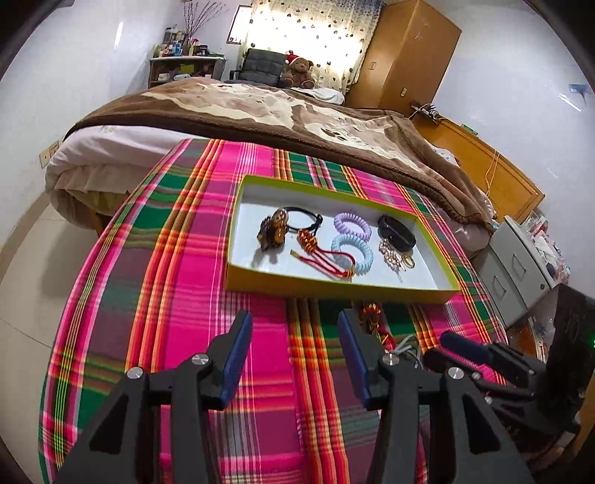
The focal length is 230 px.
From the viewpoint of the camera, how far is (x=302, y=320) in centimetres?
19.3

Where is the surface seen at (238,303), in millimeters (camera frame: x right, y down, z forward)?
(-46, 39, 185)

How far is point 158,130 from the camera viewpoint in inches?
17.20

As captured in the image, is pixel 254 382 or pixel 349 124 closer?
pixel 254 382

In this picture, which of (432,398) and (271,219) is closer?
(432,398)

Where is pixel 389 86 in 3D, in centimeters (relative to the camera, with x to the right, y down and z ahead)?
(85.3, -151.3, 149.4)

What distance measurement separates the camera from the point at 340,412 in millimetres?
144

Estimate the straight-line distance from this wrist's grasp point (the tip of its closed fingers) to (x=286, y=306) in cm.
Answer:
6.8

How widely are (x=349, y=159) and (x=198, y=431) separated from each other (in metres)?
0.637

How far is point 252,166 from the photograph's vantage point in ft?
1.152

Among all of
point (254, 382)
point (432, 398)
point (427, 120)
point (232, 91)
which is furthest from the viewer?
point (427, 120)

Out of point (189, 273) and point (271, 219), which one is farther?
point (271, 219)

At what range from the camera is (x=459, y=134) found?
4.047 ft

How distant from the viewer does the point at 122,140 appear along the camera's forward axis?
38.7 cm

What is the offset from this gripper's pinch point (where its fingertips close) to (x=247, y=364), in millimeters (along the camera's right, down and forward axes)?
(-34, 45, 23)

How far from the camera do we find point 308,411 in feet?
0.458

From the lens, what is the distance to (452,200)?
0.695 m

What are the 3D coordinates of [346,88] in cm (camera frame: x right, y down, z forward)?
(60.0, -192.6, 204.8)

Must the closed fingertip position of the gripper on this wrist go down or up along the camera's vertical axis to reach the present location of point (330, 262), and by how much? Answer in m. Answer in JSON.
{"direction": "up", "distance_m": 0.029}

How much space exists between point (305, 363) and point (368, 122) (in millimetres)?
1723

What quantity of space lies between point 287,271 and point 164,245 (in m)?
0.125

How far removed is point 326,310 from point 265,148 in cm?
33.7

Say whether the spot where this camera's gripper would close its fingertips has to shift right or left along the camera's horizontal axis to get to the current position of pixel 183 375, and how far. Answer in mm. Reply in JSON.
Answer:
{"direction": "left", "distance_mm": 39}

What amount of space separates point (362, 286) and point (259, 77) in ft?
8.137

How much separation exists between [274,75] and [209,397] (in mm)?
2616

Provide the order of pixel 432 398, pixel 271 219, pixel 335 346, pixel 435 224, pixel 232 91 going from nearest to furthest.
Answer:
pixel 432 398, pixel 335 346, pixel 271 219, pixel 435 224, pixel 232 91

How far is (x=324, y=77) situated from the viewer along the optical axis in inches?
78.12
